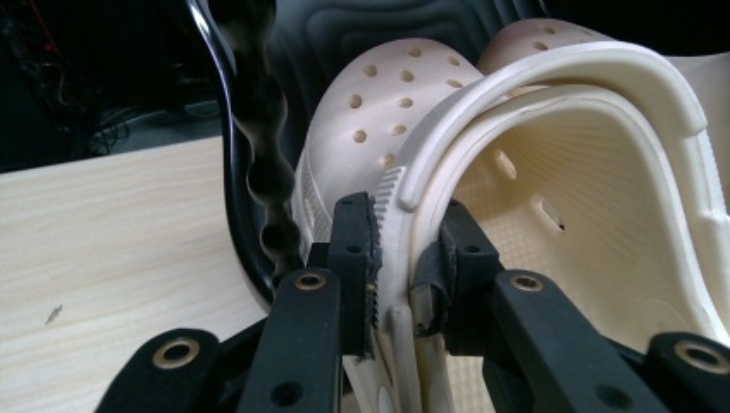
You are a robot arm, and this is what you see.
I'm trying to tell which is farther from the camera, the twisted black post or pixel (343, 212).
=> twisted black post
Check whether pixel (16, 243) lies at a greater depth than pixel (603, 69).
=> yes
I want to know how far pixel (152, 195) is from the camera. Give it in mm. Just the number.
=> 389
